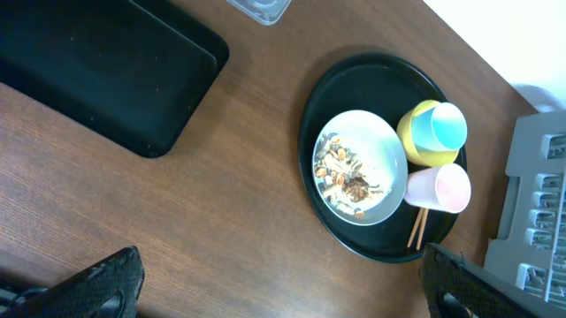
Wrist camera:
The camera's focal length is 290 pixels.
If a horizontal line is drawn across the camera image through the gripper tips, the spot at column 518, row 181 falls above it.
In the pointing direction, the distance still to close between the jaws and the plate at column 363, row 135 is 38.0 cm.
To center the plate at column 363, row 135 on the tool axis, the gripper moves 13.3 cm to the right and 10.4 cm down.
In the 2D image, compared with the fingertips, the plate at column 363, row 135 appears higher.
